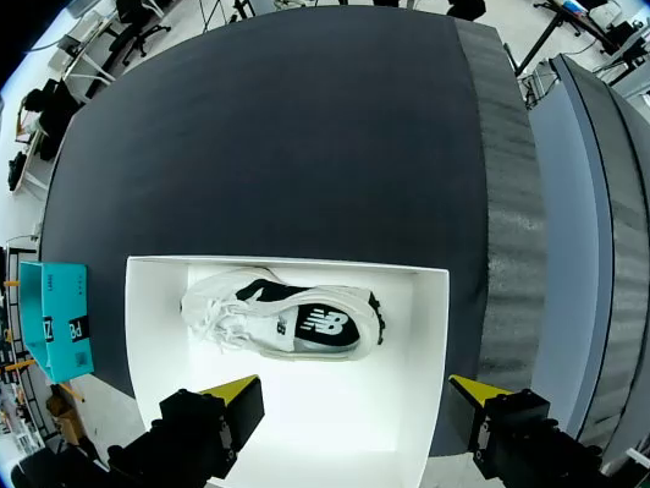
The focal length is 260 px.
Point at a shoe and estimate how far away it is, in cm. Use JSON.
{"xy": [242, 307], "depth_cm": 28.8}
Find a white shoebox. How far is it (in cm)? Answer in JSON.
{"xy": [340, 442], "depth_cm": 36.6}
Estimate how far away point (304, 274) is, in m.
0.36
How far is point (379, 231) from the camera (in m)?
0.36
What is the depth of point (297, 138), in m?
0.36
